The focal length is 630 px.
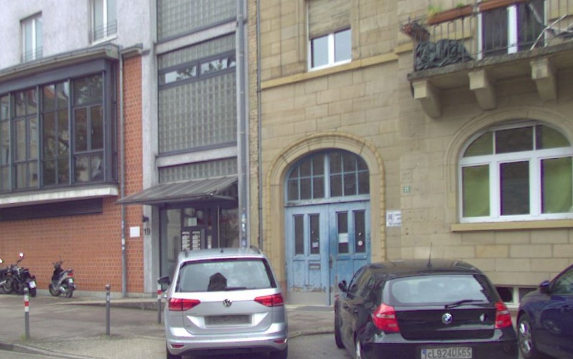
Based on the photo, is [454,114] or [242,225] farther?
[242,225]

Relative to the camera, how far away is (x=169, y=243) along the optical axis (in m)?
18.7

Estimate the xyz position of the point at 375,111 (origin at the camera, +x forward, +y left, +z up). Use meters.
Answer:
(14.82, -1.89, 1.43)

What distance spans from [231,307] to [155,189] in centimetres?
1028

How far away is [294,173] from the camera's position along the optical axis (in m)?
17.3

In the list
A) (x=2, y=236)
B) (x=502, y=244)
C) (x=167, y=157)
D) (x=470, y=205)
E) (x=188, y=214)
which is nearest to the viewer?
(x=502, y=244)

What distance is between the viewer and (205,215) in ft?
56.9

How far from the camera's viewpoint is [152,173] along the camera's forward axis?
1820cm

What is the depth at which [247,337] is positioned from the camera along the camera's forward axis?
8.30 meters

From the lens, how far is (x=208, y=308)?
27.2 feet

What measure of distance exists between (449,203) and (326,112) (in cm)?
363

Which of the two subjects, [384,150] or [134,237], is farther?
[134,237]

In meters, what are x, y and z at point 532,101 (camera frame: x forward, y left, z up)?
(12.91, -4.39, 1.34)

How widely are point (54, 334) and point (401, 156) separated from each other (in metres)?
8.09

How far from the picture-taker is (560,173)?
13.1 metres

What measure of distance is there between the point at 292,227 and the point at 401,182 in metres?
2.99

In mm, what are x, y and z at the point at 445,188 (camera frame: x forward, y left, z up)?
(13546, -3093, -213)

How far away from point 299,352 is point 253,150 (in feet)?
24.5

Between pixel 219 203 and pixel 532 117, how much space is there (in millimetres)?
7743

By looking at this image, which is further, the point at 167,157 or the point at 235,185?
the point at 167,157

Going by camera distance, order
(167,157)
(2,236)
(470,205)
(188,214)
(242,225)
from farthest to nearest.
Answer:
1. (2,236)
2. (188,214)
3. (167,157)
4. (242,225)
5. (470,205)

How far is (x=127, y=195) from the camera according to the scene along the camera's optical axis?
729 inches

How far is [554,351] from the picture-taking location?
27.9 ft
